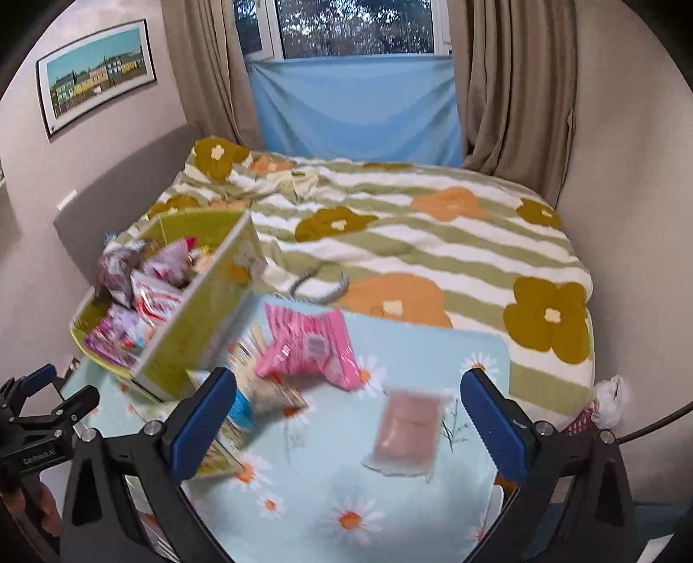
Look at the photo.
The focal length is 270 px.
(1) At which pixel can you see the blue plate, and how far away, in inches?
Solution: No blue plate in view, so I can't say.
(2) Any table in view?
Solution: yes
